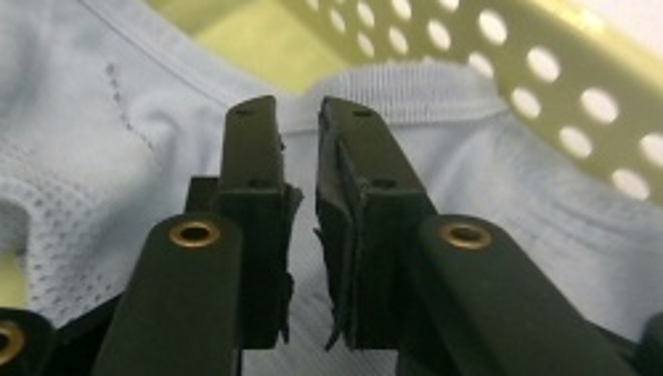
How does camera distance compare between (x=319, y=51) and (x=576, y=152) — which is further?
(x=319, y=51)

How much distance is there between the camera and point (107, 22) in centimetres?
18.1

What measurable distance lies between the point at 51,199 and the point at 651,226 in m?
0.146

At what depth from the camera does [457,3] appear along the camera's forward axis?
0.148 meters

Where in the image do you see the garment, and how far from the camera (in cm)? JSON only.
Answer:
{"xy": [38, 117], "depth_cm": 16.5}

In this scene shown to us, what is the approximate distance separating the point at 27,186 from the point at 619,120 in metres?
0.148

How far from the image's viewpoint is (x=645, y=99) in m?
0.121

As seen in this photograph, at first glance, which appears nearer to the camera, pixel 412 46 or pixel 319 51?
pixel 412 46

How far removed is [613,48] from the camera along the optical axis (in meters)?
0.122

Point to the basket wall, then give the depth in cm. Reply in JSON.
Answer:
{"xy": [491, 22], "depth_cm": 14.6}

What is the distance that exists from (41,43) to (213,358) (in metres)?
0.154

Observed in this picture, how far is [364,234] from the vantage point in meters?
0.084

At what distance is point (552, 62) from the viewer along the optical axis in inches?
5.42

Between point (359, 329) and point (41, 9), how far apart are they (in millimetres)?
149

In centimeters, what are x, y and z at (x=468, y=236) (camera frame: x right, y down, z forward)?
(1.8, 0.6, 8.0)

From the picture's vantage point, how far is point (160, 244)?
0.072m

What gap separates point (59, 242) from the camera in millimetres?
154

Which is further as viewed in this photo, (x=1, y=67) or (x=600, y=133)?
(x=1, y=67)

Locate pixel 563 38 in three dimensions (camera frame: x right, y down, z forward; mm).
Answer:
(49, -32, 128)
